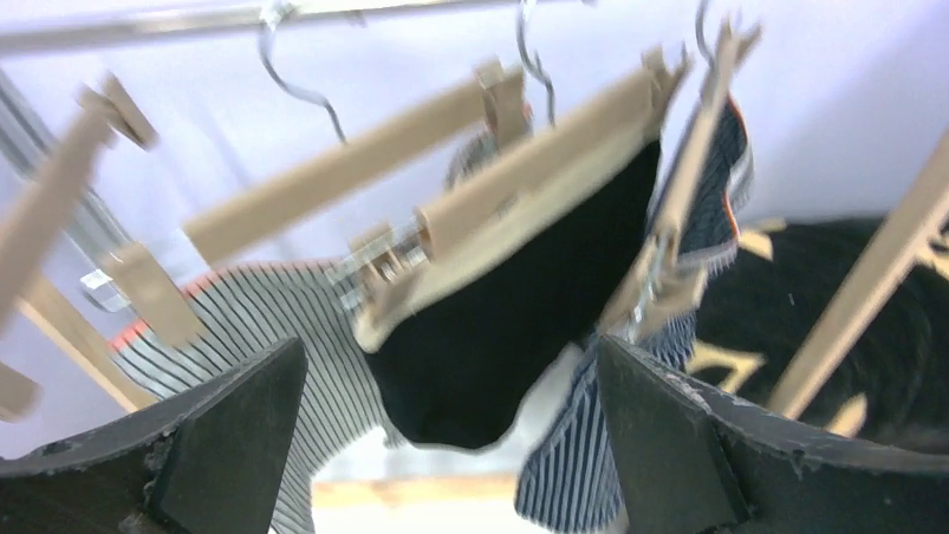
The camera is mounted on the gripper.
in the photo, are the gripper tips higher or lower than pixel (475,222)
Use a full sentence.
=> The gripper tips are lower in the photo.
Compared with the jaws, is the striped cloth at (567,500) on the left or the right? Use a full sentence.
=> Relative to my fingers, the striped cloth at (567,500) is on my right.
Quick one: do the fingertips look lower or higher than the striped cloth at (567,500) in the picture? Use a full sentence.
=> In the picture, the fingertips appear higher than the striped cloth at (567,500).
